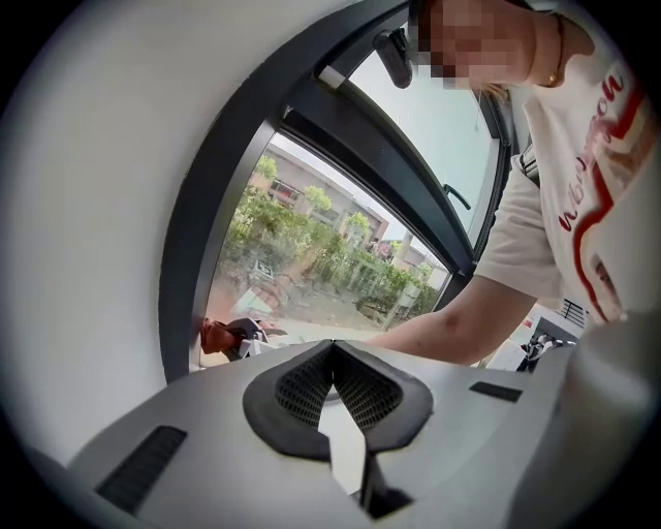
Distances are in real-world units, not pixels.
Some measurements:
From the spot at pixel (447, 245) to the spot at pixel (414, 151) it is 0.320 meters.
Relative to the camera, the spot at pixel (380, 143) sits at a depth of 0.218 meters.
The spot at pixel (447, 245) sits 0.416 meters from the camera.
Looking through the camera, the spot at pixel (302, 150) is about 0.257 meters away.
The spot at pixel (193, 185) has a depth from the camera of 0.107 meters.
